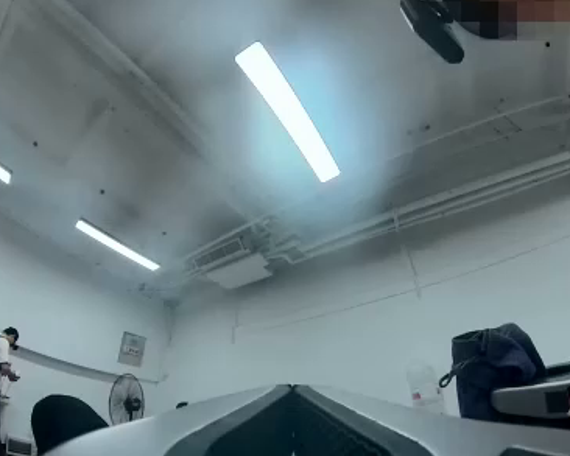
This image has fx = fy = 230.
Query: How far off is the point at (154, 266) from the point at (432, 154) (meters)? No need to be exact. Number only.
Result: 3.97
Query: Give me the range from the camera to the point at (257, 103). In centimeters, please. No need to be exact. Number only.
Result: 227
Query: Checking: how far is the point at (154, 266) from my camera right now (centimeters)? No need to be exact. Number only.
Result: 304
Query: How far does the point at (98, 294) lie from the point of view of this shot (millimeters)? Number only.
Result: 3389
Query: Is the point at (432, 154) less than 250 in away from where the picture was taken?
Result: yes
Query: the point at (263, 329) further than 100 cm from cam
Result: yes
